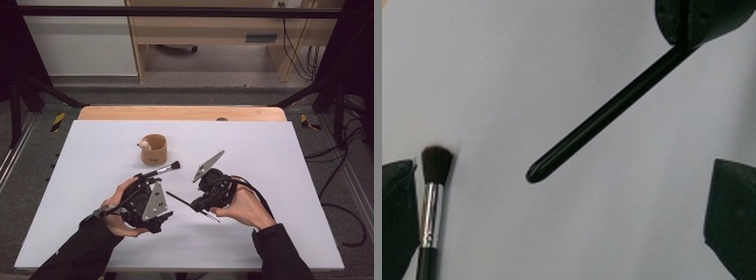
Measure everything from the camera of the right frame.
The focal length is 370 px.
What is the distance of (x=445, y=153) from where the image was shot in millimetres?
263

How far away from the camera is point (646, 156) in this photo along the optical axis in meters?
0.22

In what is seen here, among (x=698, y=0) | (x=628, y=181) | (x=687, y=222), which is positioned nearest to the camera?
(x=698, y=0)

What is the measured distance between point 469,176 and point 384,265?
187 mm

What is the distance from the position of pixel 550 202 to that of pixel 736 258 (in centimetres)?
14.4

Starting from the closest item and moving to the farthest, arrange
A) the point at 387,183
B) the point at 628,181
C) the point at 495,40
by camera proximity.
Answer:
the point at 387,183 → the point at 628,181 → the point at 495,40

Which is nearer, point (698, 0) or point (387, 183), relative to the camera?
point (387, 183)

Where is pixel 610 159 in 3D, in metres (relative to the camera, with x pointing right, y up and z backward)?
(0.023, -0.012, -0.223)

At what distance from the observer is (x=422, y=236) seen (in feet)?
0.79

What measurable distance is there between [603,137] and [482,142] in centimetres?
9.2

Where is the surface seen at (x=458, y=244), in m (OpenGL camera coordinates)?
(-0.074, -0.070, -0.237)

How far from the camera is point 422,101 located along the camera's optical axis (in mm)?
315

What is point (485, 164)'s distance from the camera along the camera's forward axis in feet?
0.85

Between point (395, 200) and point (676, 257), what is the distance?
0.483 ft

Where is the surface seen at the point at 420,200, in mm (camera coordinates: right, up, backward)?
(-113, -46, -268)

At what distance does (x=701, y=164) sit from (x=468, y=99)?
7.15 inches

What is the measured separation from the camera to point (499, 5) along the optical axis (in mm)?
329

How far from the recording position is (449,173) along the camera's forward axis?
10.51 inches

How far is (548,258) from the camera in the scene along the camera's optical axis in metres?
0.21

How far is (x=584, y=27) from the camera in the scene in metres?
0.28

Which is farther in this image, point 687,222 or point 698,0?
point 687,222

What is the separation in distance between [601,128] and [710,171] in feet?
0.40

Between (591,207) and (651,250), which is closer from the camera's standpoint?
(651,250)
